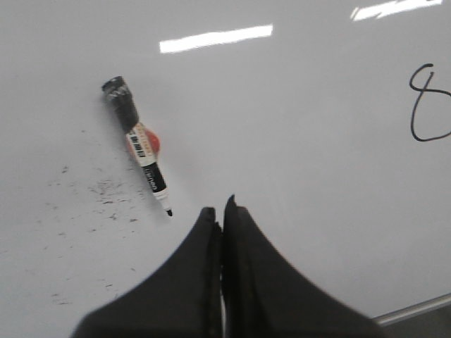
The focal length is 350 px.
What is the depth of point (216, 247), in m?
0.088
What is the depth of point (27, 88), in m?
0.301
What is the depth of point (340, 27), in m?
0.348
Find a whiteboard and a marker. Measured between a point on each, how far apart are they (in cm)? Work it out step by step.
Whiteboard: at (289, 120), depth ≈ 36.4 cm
Marker: at (139, 137), depth ≈ 30.9 cm
Difference across the image ≈ 14.4 cm
Depth difference = 36.4 - 30.9 = 5.5 cm
Straight-line distance = sqrt(difference across the image^2 + depth difference^2) = sqrt(14.4^2 + 5.5^2) = 15.4 cm
